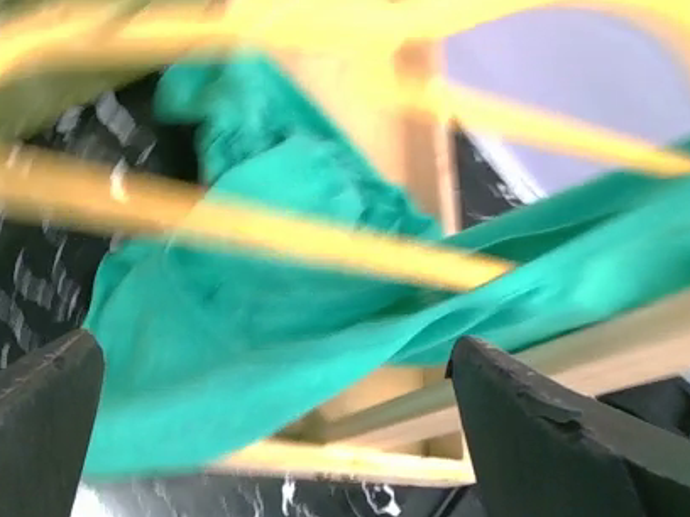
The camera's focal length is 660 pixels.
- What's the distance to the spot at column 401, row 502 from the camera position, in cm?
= 56
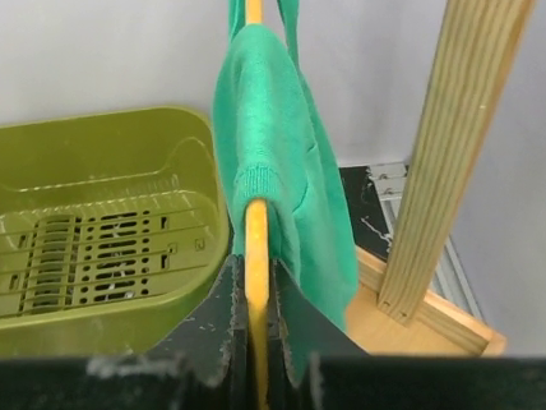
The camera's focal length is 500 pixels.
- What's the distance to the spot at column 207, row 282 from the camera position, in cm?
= 47
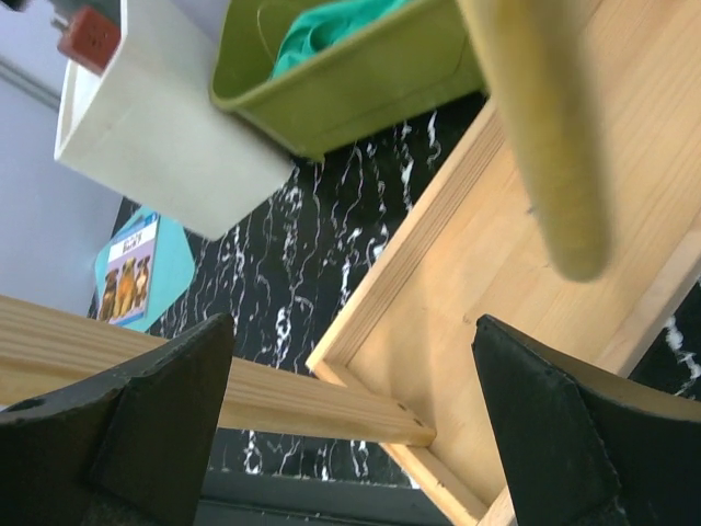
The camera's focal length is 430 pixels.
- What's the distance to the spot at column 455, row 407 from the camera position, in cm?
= 40
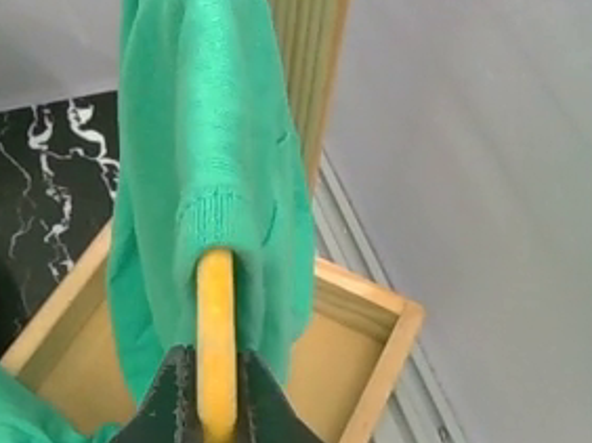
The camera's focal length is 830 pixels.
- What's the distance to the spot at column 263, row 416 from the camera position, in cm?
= 11
